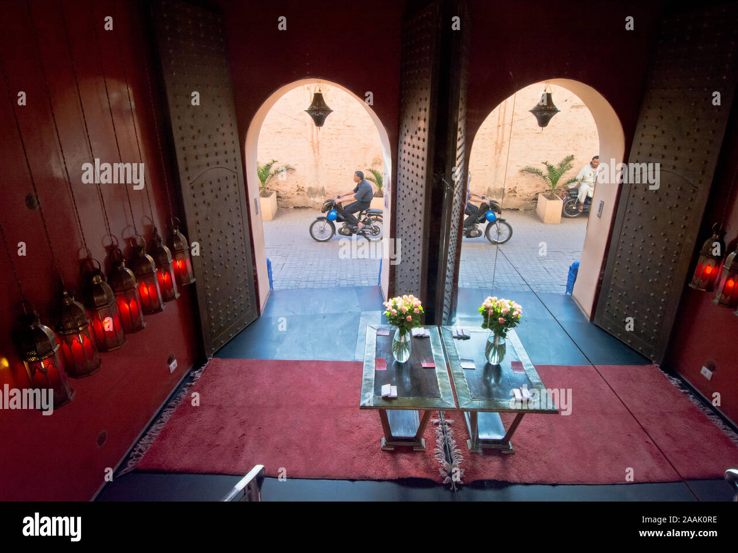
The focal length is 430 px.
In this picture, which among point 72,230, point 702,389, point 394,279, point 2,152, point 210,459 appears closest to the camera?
point 2,152

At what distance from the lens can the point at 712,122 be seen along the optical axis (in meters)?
5.32

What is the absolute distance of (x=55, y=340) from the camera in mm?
2975

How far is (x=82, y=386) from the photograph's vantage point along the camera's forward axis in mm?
4025

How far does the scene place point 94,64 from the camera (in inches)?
163

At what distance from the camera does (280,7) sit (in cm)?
608

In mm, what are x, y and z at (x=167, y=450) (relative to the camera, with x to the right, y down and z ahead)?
(-2294, 1987, 4950)

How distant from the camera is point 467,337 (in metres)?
5.72

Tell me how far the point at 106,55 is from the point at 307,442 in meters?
4.63

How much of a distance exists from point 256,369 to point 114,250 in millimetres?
2798

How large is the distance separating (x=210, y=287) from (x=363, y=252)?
562 cm

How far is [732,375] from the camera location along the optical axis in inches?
206

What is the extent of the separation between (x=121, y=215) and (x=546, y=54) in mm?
5985

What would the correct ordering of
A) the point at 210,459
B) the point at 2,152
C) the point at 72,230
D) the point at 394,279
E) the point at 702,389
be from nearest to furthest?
the point at 2,152
the point at 72,230
the point at 210,459
the point at 702,389
the point at 394,279

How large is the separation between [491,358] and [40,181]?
4727mm

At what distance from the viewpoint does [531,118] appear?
14.8 metres

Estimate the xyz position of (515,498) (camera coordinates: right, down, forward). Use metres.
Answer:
(1.50, 2.28, 4.44)

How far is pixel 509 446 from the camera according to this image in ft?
16.4

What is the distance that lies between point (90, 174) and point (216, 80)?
103 inches

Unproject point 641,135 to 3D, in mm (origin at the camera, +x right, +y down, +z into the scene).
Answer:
(3998, -2080, 6375)

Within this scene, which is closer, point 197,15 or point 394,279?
point 197,15

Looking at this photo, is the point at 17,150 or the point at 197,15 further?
the point at 197,15

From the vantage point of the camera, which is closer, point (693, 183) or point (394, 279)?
point (693, 183)
